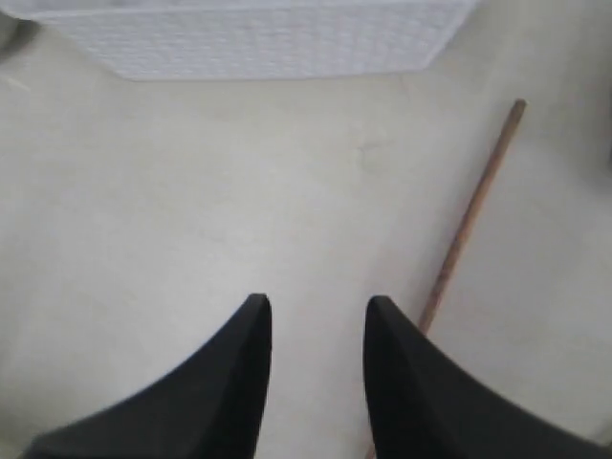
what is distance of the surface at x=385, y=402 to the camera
94 mm.
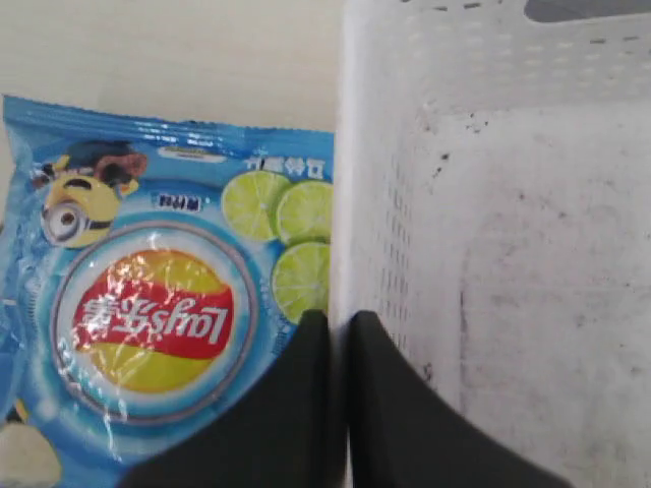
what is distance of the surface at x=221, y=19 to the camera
209 mm.
